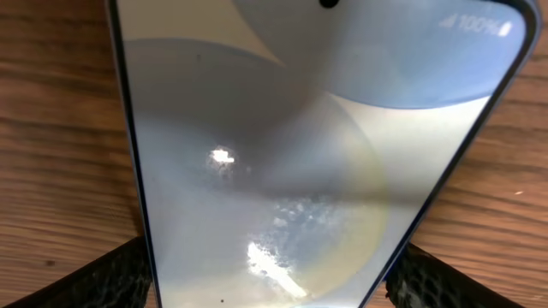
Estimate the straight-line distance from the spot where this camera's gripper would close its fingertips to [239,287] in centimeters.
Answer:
1.7

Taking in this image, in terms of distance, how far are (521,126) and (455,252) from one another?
50 mm

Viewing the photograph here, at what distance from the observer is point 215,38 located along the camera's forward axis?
53 millimetres

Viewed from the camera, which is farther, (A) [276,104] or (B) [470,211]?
(B) [470,211]

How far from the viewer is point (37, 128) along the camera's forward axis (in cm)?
7.2

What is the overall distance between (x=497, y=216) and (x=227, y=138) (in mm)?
86

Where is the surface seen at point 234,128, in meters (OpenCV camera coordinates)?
(-0.009, -0.006, 0.063)

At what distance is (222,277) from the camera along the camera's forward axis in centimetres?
9.3

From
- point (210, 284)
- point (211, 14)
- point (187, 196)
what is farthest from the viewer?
point (210, 284)

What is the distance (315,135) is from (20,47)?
6.8 centimetres

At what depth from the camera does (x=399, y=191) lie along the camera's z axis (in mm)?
74

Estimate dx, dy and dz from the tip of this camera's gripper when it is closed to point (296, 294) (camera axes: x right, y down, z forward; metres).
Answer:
(0.009, 0.015, 0.002)

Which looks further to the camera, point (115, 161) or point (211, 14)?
point (115, 161)

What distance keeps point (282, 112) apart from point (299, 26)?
0.02 m

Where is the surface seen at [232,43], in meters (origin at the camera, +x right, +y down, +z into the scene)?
(-0.008, -0.022, 0.054)

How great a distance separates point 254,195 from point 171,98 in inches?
1.24

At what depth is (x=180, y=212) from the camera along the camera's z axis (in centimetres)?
7.8

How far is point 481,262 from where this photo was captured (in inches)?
3.87

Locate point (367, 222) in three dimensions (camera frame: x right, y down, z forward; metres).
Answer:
(0.026, 0.019, 0.079)

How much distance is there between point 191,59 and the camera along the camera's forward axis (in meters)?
0.06

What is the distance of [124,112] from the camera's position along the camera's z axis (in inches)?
2.70

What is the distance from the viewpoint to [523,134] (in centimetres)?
6.9

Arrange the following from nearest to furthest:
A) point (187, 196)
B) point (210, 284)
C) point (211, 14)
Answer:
point (211, 14) < point (187, 196) < point (210, 284)

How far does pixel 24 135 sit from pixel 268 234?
0.07 m

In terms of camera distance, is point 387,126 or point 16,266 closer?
point 387,126

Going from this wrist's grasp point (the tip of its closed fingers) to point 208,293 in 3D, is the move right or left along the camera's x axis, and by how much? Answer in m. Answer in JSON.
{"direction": "left", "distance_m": 0.023}
